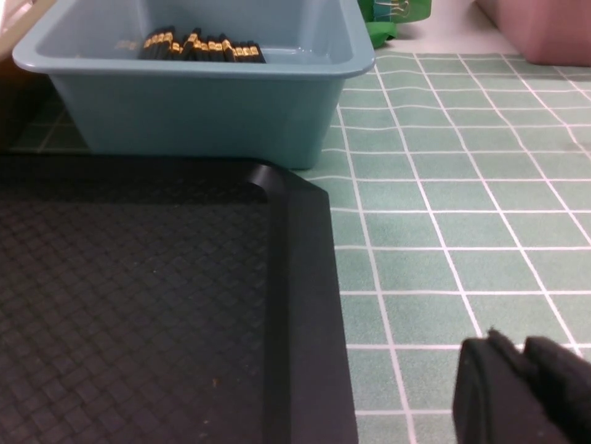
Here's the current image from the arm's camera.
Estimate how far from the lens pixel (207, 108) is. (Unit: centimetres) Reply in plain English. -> 37.9 centimeters from the camera.
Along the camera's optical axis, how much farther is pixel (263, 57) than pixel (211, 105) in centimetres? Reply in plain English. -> 22.1 centimeters more distance.
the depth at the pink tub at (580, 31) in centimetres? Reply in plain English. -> The camera is 60.1 centimeters from the pink tub at (580, 31).
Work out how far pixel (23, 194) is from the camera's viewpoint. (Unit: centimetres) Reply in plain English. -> Roughly 37.7 centimeters from the viewpoint.
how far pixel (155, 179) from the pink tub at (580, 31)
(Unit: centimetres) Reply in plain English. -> 48.5 centimeters or so.
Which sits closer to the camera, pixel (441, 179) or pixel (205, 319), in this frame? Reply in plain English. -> Pixel (205, 319).
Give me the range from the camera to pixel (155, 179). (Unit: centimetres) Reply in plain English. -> Approximately 39.6 centimeters.
